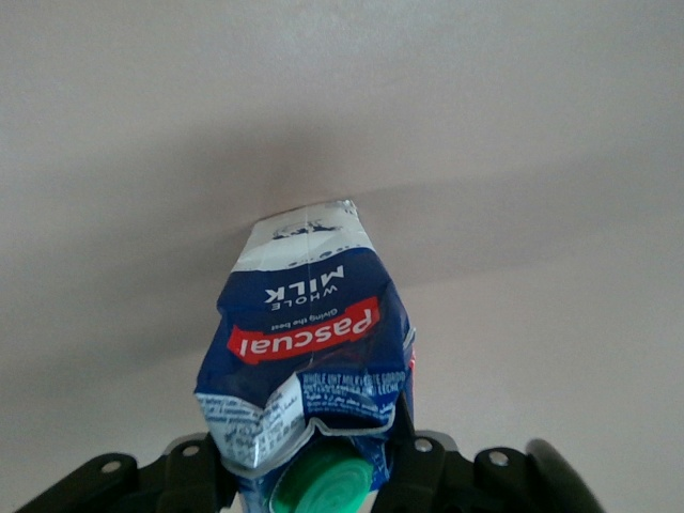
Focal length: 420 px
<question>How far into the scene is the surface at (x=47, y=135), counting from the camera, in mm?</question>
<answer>approximately 254 mm</answer>
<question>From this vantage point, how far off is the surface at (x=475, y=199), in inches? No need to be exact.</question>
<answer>approximately 12 in</answer>
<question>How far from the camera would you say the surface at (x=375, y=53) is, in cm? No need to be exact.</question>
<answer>approximately 25 cm</answer>
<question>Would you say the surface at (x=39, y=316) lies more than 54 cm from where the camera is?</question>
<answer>no</answer>
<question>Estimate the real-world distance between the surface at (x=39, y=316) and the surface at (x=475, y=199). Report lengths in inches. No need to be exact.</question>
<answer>approximately 13 in</answer>
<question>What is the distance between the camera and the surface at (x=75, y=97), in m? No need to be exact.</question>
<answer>approximately 0.25 m</answer>
